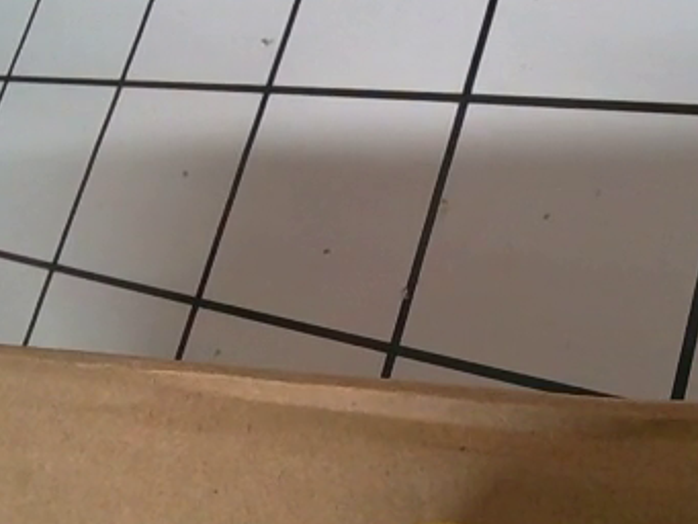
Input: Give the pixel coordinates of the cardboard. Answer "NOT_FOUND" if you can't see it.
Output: (144,467)
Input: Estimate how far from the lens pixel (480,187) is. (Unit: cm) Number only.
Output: 29.5
